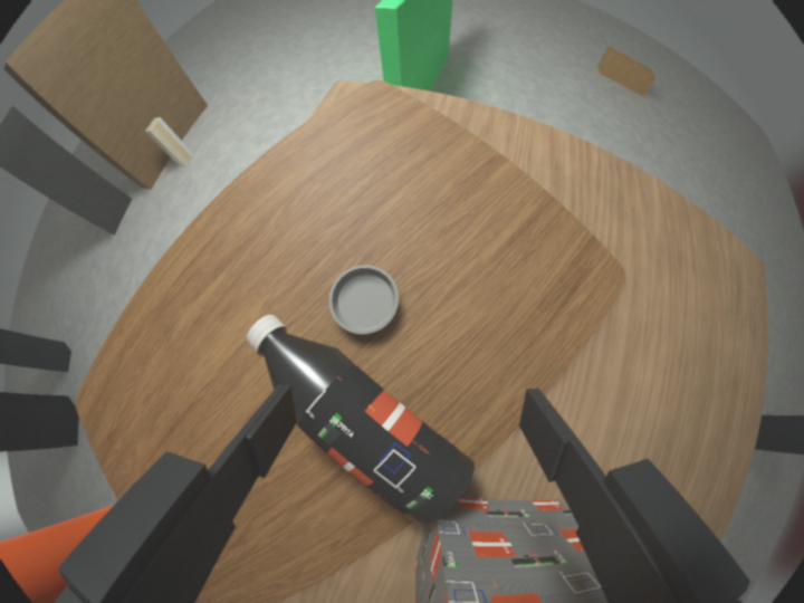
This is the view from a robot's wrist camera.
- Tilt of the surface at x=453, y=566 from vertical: 0 deg
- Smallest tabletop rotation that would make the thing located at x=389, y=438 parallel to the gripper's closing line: 39 deg
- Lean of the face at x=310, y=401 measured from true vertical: 87 deg
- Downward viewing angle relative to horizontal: 77 deg
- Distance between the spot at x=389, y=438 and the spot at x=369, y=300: 11.2 cm
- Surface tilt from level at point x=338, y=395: 25 deg
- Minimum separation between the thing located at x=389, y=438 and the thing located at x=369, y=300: 1.9 cm
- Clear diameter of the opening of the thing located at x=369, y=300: 5.1 cm
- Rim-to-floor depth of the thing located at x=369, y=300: 0.8 cm
